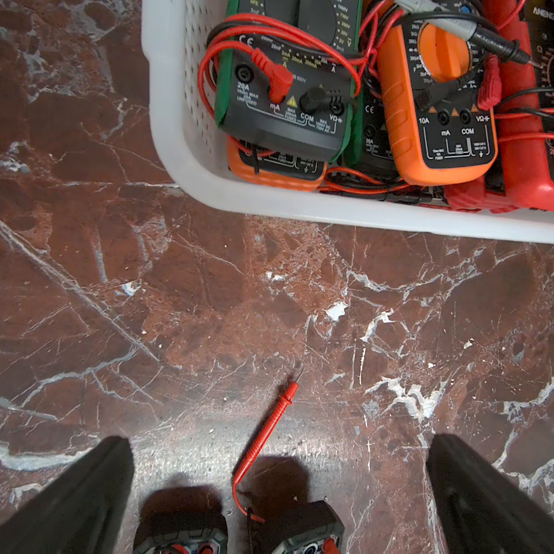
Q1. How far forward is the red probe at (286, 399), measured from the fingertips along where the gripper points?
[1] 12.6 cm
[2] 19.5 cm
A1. 1

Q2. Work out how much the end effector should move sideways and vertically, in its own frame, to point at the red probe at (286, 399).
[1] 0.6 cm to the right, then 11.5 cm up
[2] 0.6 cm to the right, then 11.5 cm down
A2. 2

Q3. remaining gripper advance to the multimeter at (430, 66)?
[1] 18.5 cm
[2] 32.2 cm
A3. 1

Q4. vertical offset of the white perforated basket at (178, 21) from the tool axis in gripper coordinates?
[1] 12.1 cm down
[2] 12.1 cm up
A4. 2

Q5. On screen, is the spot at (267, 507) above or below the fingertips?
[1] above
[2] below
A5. 2

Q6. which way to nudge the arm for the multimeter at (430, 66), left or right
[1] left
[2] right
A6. 2

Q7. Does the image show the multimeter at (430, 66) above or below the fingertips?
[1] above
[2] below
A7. 1

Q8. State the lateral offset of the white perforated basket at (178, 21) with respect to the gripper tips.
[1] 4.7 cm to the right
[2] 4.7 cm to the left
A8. 2

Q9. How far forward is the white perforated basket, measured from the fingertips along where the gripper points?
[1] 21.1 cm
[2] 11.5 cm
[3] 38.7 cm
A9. 2

